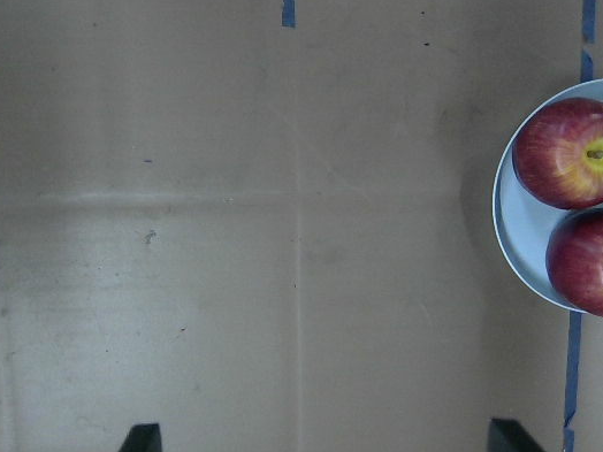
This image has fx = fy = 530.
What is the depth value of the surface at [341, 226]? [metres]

About 0.441 metres from the camera.

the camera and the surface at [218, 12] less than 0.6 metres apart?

Yes

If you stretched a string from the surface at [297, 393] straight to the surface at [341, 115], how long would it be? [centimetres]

The distance is about 23.5 centimetres.

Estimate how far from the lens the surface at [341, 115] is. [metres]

Somewhere near 0.434 metres.

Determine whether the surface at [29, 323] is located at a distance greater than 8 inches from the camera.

Yes

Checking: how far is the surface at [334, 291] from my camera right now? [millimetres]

I'd say 445 millimetres.

